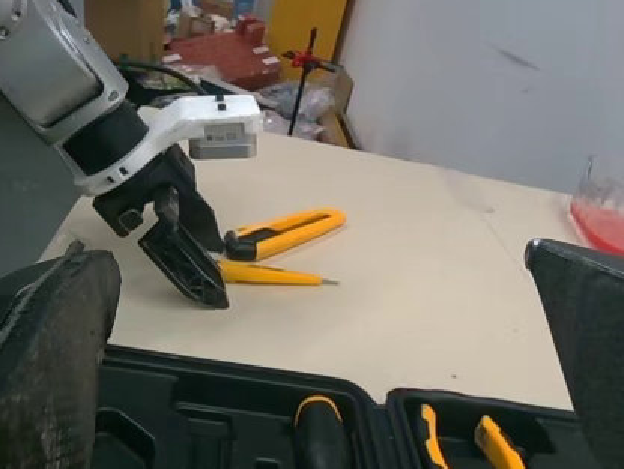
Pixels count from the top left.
- Checking: how far is the point at (560, 197) from my camera right now? I need it in inches.
- 30.6 in from the camera.
- how far the point at (75, 62) from the point at (122, 451)
I need it in inches.
- Close to 7.7 in.
- For this image, determine the depth of the point at (369, 448). I need it in inches.
- Roughly 10.9 in from the viewpoint.
- Estimate depth: the point at (433, 415). I need it in inches.
- Roughly 12.0 in from the viewpoint.
- Checking: how far is the point at (382, 441) from my camera right now? I need it in inches.
- Close to 11.1 in.
- At what distance from the camera does the point at (11, 83) appear? I need it in inches.
- 11.8 in, roughly.
- The point at (75, 62) closer than 20 in to the lens?
- yes
